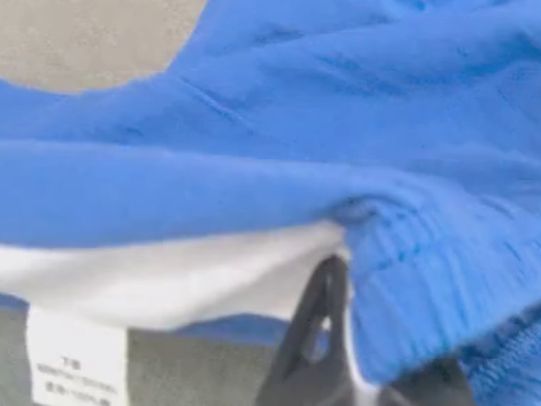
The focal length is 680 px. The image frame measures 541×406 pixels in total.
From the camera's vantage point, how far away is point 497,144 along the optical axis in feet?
0.688

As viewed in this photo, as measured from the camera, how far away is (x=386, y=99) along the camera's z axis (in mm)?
238

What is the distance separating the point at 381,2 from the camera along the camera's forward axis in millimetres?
245

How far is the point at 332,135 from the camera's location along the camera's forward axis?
240 millimetres

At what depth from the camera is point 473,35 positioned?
0.222 metres

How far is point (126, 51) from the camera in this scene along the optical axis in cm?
33.1

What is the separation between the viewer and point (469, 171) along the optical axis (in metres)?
0.198

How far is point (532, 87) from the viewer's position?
8.40 inches

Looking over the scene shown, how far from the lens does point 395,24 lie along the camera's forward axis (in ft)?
0.778

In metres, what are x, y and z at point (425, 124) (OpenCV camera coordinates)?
(0.053, -0.026, 0.227)
